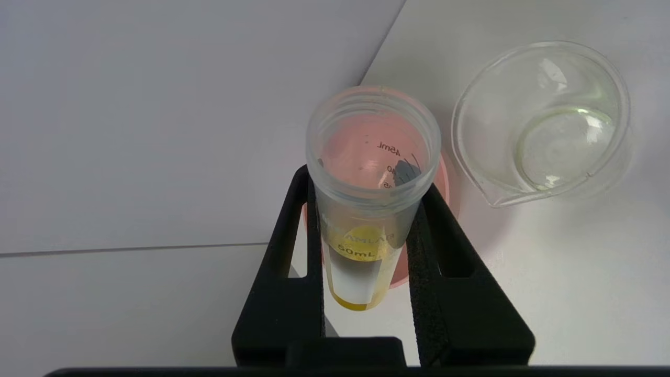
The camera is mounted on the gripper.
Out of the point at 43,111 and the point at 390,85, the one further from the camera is the point at 390,85.
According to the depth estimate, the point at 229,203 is 385 mm from the camera.
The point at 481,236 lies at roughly 285 mm from the camera.
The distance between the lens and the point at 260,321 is 69 mm.
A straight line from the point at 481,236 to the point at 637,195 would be 106 mm long.
